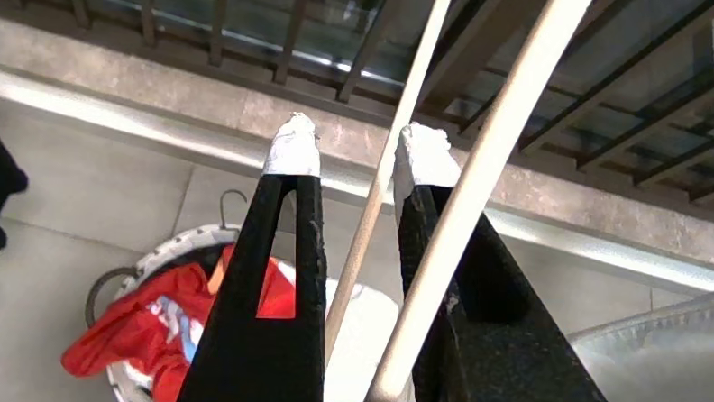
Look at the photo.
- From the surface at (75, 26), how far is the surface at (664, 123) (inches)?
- It comes to 41.6 in.
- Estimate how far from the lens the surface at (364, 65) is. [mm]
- It's 1030 mm away.
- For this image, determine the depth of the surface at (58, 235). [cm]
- Around 120.0 cm.
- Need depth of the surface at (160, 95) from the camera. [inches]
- Approximately 42.3 in.
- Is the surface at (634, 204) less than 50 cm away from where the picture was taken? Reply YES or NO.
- NO
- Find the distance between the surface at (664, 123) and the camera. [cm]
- About 104.5 cm.
